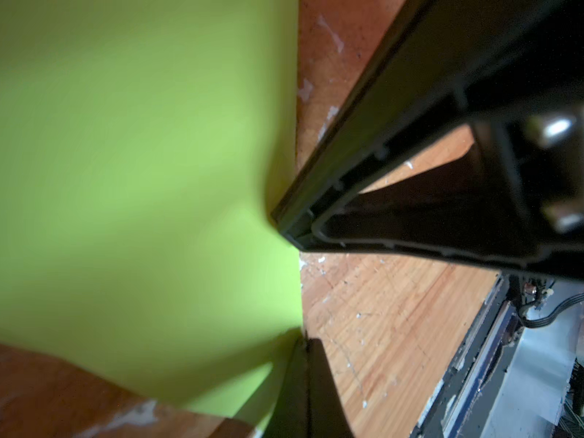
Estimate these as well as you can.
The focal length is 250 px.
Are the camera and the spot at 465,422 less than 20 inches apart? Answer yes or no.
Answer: Yes.
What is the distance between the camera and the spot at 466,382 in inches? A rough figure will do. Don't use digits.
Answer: Seven inches.
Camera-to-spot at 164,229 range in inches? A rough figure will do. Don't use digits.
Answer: Three inches.
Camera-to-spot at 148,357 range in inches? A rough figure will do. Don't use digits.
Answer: Three inches.
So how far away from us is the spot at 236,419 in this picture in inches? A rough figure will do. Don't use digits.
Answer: Three inches.
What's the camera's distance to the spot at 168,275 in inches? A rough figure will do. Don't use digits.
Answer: Three inches.
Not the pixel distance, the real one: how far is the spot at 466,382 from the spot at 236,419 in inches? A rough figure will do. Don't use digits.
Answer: Eight inches.
